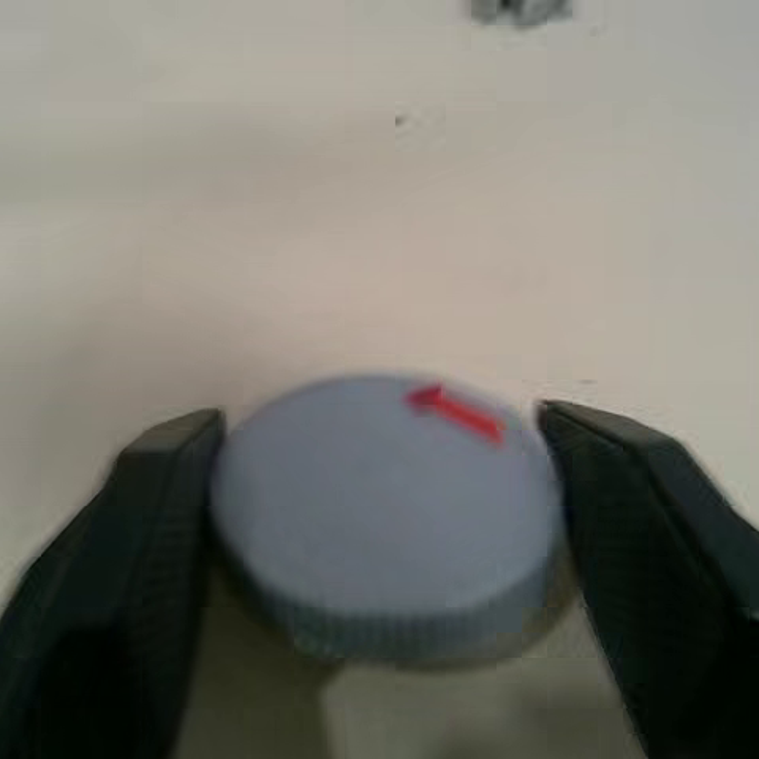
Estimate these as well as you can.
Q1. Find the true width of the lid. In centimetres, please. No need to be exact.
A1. 5

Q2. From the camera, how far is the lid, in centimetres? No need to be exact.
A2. 8

